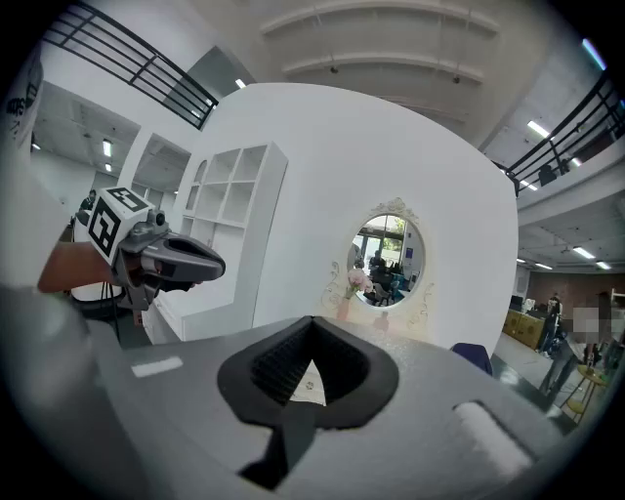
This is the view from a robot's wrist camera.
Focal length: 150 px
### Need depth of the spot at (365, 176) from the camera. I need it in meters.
0.890 m from the camera.

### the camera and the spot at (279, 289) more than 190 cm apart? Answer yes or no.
No.

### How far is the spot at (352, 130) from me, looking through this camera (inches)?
About 37.4 in.

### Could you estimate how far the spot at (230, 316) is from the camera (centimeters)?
The spot at (230, 316) sits about 87.6 cm away.

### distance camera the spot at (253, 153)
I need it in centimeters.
Close to 100.9 cm.

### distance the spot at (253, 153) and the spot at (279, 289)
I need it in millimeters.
I'd say 1079 mm.

